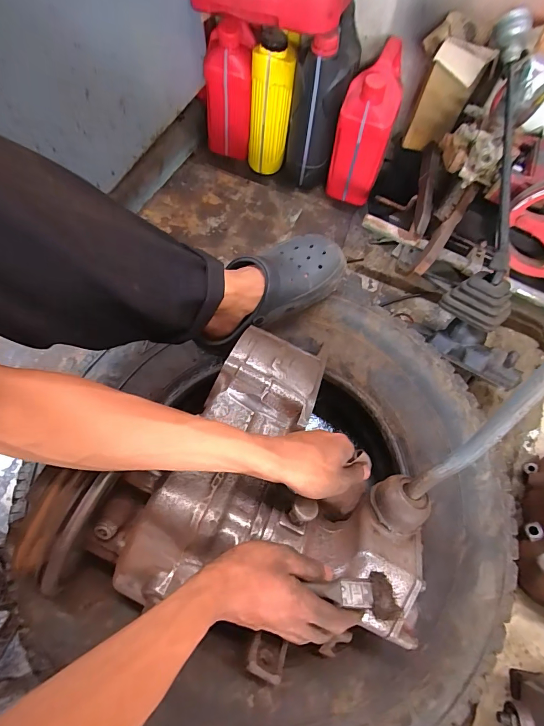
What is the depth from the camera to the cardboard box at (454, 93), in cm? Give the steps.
Opposite edges: (470, 43), (407, 149)
Real size across the view ≈ 26.0 cm
Apparent size = sqrt((470 - 407)^2 + (149 - 43)^2) = 123 px
Focal length ≈ 370 px
Depth = focal length * real size / apparent size = 370 * 26.0 / 123 = 78.2 cm
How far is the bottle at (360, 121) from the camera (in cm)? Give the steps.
Opposite edges: (392, 37), (341, 201)
Real size across the view ≈ 40.7 cm
Apparent size = sqrt((392 - 341)^2 + (201 - 37)^2) = 172 px
Depth = focal length * real size / apparent size = 370 * 40.7 / 172 = 87.6 cm
